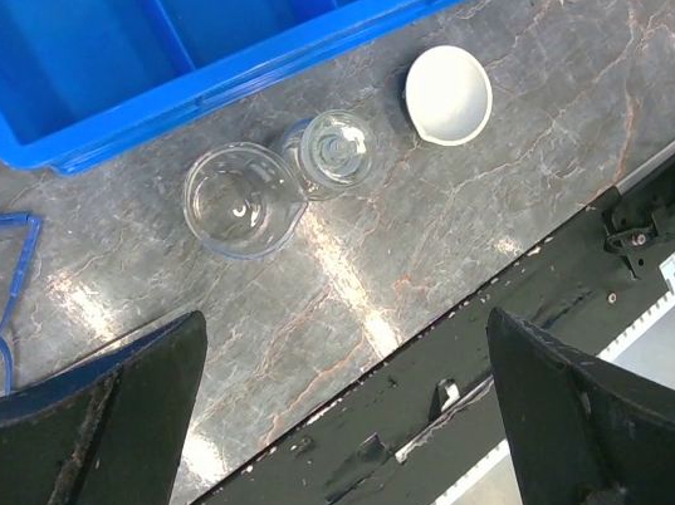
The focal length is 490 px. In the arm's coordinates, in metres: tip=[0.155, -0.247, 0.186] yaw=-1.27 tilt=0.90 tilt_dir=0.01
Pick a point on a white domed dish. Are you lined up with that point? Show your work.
White domed dish: pixel (449, 91)
Going straight down, the gripper lands at: (256, 283)
Error right in the picture ~ 0.129 m
Error up in the picture ~ 0.128 m
Picture right, in the arm's axes = (cos(yaw), sin(yaw)) = (cos(-1.27), sin(-1.27)) = (0.296, -0.955)
Picture up, in the arm's axes = (-sin(yaw), cos(yaw)) = (0.955, 0.296)
Move = error right * picture right + error up * picture up = 0.129 * (0.296, -0.955) + 0.128 * (0.955, 0.296) = (0.160, -0.085) m
Goal = tip + move = (0.155, -0.247) + (0.160, -0.085) = (0.315, -0.332) m
Length of the move = sqrt(0.160**2 + (-0.085)**2) = 0.181 m
Lined up (within 0.02 m)? 0.181 >= 0.02, so no
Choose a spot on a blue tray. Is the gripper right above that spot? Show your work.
Blue tray: pixel (77, 58)
Going straight down, the gripper lands at: (256, 283)
Error right in the picture ~ -0.099 m
Error up in the picture ~ 0.128 m
Picture right, in the arm's axes = (cos(yaw), sin(yaw)) = (cos(-1.27), sin(-1.27)) = (0.296, -0.955)
Picture up, in the arm's axes = (-sin(yaw), cos(yaw)) = (0.955, 0.296)
Move = error right * picture right + error up * picture up = -0.099 * (0.296, -0.955) + 0.128 * (0.955, 0.296) = (0.093, 0.132) m
Goal = tip + move = (0.155, -0.247) + (0.093, 0.132) = (0.248, -0.115) m
Length of the move = sqrt(0.093**2 + 0.132**2) = 0.161 m
Lined up (within 0.02 m)? 0.161 >= 0.02, so no
